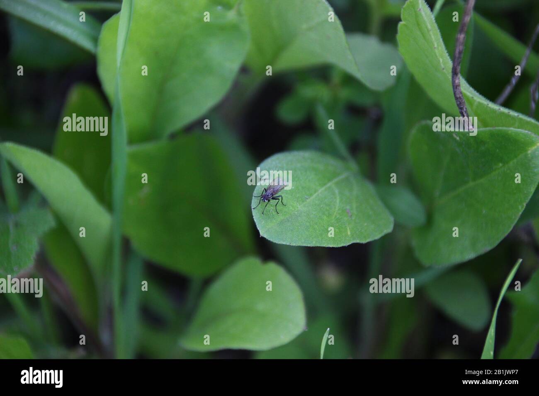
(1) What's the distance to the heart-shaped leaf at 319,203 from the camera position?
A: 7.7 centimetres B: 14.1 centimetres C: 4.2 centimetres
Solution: B
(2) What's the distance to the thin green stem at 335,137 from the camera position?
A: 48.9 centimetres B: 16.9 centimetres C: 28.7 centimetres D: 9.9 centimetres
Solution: B
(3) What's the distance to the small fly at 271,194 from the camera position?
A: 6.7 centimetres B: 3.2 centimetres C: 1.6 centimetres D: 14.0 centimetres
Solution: D
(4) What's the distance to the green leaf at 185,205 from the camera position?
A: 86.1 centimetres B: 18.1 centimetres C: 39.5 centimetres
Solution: B
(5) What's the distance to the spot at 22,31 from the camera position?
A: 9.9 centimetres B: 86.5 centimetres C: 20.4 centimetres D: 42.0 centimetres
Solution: C
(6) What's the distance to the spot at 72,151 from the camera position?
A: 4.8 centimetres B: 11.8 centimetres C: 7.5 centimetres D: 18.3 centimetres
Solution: D
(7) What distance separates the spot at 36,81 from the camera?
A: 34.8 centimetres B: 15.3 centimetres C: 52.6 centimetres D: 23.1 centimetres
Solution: D
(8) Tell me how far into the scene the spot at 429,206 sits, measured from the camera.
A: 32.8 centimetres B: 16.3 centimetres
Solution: B
